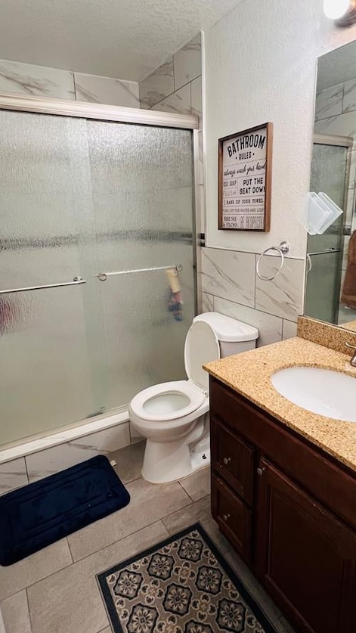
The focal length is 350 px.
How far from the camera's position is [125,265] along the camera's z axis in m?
2.15

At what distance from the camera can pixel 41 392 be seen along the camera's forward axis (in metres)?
2.09

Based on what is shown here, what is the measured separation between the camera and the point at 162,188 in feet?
7.05

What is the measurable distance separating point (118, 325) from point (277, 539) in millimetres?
1442

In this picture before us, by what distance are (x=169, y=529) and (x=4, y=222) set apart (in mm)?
1679

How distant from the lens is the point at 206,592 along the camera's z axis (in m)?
1.38

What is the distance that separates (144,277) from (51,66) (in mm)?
1533

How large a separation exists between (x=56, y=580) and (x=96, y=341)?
45.1 inches

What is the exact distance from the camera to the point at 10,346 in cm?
194

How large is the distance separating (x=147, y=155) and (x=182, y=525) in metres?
1.98

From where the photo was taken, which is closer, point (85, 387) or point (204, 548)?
point (204, 548)

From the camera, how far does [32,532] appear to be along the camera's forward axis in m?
1.69

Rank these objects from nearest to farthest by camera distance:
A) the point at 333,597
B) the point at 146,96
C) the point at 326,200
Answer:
1. the point at 333,597
2. the point at 326,200
3. the point at 146,96

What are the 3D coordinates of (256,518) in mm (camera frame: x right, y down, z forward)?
(271, 686, 1241)

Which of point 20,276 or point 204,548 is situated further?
point 20,276

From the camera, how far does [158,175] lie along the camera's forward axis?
212 cm

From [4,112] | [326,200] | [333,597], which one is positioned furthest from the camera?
[4,112]

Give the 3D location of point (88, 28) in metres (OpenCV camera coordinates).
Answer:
(-0.48, -1.53, 1.77)

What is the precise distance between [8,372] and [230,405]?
4.36 ft

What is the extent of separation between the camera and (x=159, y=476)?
1.93 m

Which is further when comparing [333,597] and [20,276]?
[20,276]

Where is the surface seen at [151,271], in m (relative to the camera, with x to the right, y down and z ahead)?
(-0.17, -0.30, 2.23)

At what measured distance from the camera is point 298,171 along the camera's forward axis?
1441 mm
